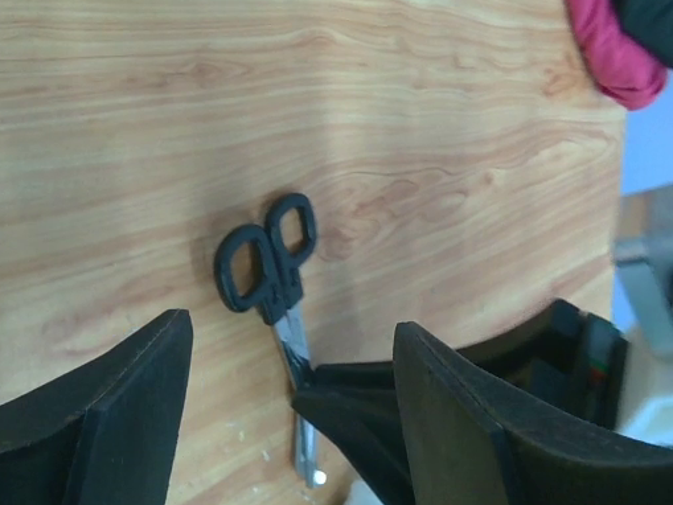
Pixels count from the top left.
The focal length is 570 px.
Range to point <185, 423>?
Approximately 22.5 cm
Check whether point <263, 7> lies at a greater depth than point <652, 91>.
No
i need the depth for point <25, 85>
Approximately 16.2 cm
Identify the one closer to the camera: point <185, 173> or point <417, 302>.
Point <185, 173>
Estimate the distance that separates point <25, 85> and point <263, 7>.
Approximately 10.0 cm
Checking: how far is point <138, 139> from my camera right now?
Approximately 19.2 cm
